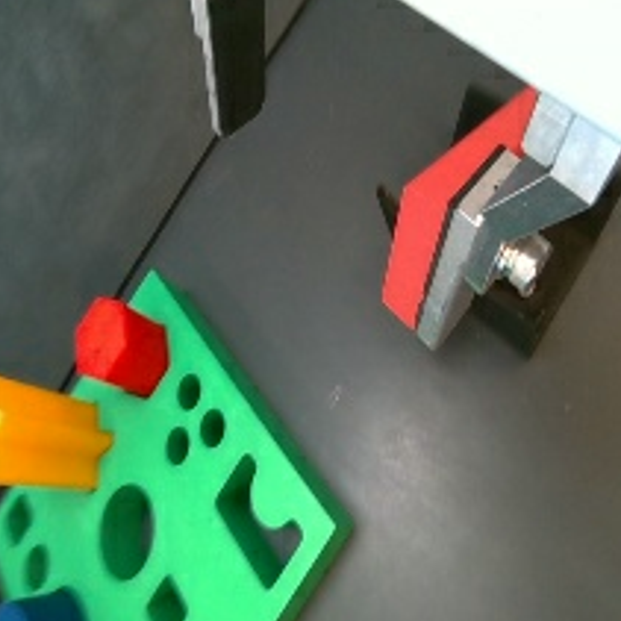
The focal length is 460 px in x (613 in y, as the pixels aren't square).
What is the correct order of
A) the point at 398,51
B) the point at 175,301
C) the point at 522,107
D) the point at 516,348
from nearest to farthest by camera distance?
the point at 522,107 → the point at 516,348 → the point at 175,301 → the point at 398,51

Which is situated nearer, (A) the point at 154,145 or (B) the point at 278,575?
(B) the point at 278,575

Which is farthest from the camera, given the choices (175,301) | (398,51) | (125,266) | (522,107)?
(125,266)

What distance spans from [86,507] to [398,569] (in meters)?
0.248

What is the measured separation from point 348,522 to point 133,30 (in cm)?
38.0

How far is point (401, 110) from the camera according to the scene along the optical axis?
409 mm

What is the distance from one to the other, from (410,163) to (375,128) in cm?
4.4

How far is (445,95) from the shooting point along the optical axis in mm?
397

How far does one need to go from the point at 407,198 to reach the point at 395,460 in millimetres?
169

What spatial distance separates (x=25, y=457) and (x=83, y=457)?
0.053 metres

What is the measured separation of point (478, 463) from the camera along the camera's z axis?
1.069 ft

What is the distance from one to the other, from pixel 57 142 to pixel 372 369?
1.088 ft

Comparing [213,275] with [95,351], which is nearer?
[95,351]

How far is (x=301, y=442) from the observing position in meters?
0.373

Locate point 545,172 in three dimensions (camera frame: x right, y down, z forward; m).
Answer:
(0.047, -0.021, 0.091)

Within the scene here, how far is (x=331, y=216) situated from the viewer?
40.9cm

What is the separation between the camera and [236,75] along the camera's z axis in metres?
0.153

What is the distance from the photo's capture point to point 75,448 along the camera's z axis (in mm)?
349

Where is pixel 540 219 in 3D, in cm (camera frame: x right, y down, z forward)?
(4.6, -1.4, 9.4)

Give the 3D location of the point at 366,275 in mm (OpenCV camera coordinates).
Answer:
(46, -22, 386)

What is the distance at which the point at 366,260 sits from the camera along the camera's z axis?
389 mm

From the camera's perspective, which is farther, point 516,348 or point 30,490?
point 30,490

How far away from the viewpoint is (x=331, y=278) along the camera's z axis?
39.6 centimetres
